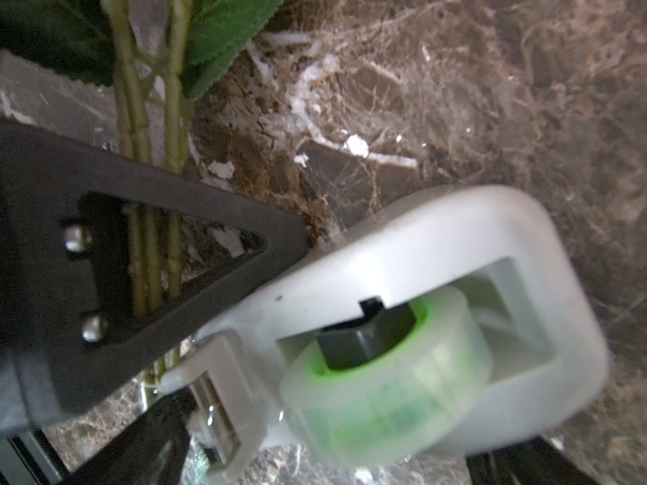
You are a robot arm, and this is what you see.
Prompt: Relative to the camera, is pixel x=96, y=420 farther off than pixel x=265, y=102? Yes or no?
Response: yes

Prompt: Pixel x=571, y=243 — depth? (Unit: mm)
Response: 95 millimeters

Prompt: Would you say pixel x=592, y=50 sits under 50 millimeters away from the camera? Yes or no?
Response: no

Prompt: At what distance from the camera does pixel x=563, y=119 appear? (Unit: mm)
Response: 92 millimeters

